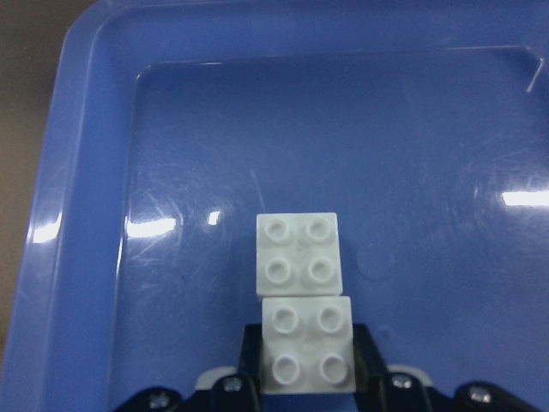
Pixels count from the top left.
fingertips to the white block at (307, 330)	27 mm
